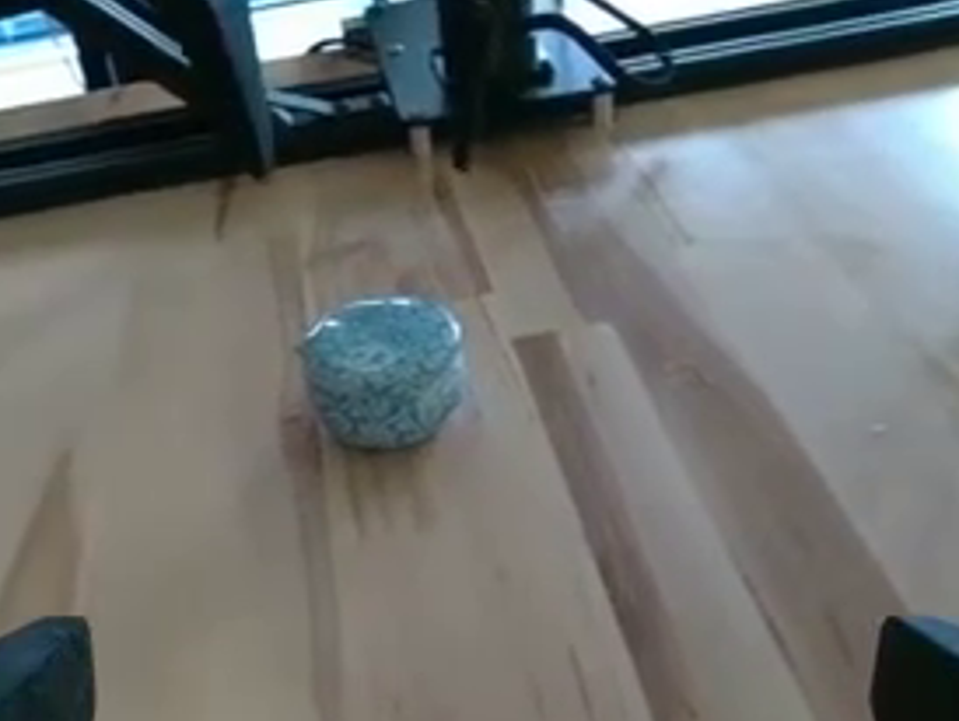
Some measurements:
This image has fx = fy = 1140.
Hey, how wide's the pale blue patterned holder at (383, 351)?
2.4 inches

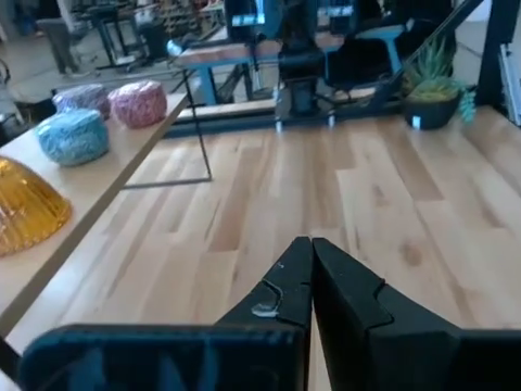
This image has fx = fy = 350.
Hey, how wide's the pink holder at (137, 99)?
2.4 inches

